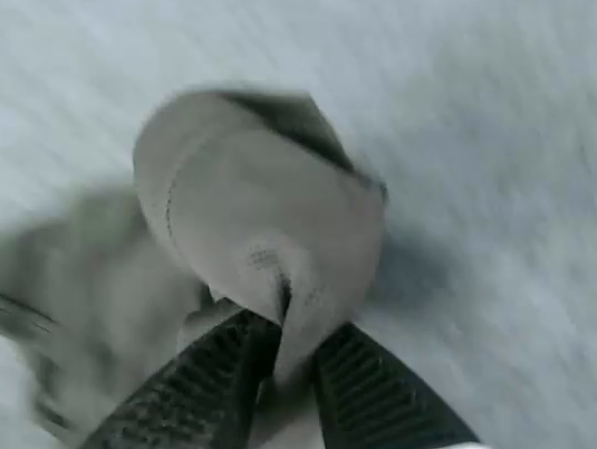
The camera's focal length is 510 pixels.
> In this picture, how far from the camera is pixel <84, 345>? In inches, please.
11.2 inches
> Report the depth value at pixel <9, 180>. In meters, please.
0.317 meters
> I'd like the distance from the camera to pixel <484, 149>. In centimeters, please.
26.0 centimeters
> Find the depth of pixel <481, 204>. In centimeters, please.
26.3 centimeters
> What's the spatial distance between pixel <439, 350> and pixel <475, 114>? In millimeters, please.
125 millimeters
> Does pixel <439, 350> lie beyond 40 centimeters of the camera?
no
